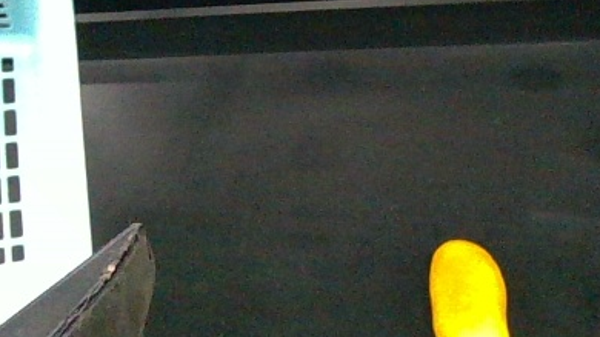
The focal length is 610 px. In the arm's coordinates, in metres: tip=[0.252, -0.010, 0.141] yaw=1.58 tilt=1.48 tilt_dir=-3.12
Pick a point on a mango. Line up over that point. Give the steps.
Mango: at (470, 305)
Where the gripper would land: below the picture
Gap right in the picture ≈ 0.059 m
Gap up in the picture ≈ 0.239 m
Picture right, in the arm's axes = (cos(yaw), sin(yaw)) = (cos(1.58), sin(1.58)) = (-0.009, 1.000)
Picture up, in the arm's axes = (-sin(yaw), cos(yaw)) = (-1.000, -0.009)
Move = gap right × picture right + gap up × picture up = 0.059 × (-0.009, 1.000) + 0.239 × (-1.000, -0.009) = (-0.240, 0.057) m
New position = tip + move = (0.252, -0.010) + (-0.240, 0.057) = (0.012, 0.047) m
Length of the move = √((-0.240)² + 0.057²) = 0.247 m
Already lined up (within 0.02 m)? 0.247 ≥ 0.02, so no
